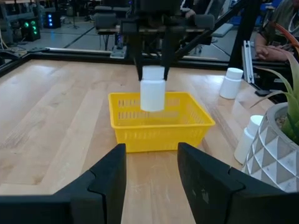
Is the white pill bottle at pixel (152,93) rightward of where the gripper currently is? yep
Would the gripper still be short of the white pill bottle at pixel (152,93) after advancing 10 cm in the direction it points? yep
